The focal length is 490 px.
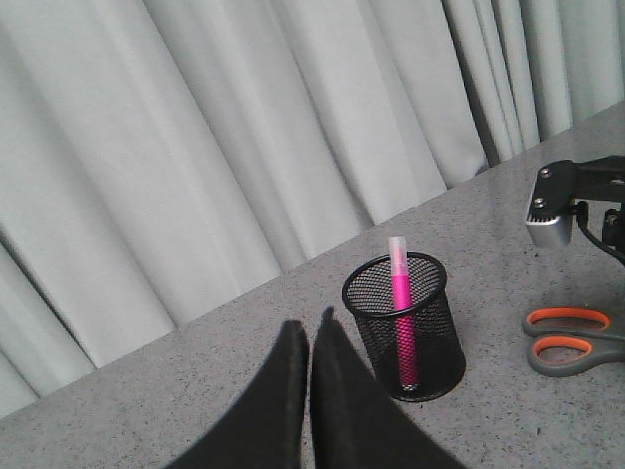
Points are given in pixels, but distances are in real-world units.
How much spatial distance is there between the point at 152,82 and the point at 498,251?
43.2cm

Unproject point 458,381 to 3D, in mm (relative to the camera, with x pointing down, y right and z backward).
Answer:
(124, 124, -426)

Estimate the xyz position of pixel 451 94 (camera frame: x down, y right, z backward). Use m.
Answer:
(-0.210, 0.209, -0.736)

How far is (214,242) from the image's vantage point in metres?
0.63

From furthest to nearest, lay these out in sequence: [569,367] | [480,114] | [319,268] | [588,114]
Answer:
[588,114], [480,114], [319,268], [569,367]

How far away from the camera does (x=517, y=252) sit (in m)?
0.56

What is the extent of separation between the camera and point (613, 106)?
814 mm

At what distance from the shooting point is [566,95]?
78.4 cm

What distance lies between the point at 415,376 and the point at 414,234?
283mm

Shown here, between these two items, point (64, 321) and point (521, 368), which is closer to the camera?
point (521, 368)

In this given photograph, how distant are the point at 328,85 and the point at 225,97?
5.39 inches

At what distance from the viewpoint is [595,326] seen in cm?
43.3

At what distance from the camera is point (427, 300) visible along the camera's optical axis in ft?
1.25

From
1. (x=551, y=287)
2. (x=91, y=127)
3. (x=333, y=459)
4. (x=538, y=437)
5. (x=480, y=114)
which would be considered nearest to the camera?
(x=333, y=459)

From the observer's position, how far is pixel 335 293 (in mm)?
605

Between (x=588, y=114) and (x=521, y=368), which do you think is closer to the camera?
(x=521, y=368)

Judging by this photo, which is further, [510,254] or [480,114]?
[480,114]

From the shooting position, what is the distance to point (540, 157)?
29.15 inches

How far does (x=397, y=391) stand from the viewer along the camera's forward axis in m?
0.43

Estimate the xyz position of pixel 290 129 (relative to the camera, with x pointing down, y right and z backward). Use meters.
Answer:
(-0.135, -0.028, -0.626)

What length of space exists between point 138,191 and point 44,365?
23.8 centimetres

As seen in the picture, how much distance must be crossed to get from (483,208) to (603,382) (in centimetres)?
31.6

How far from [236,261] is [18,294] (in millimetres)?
250
